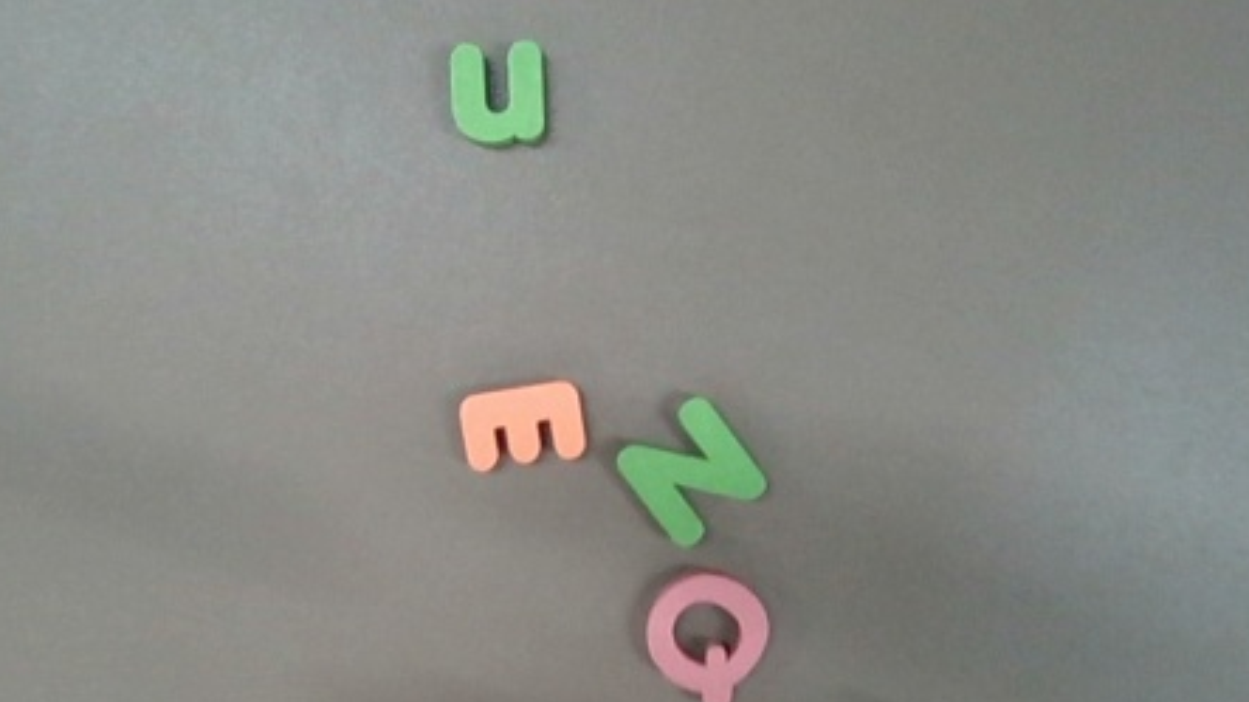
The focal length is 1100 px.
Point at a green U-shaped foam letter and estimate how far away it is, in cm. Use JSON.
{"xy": [523, 114], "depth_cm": 27.5}
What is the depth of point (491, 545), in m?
0.302
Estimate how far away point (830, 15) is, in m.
0.274
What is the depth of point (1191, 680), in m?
0.301
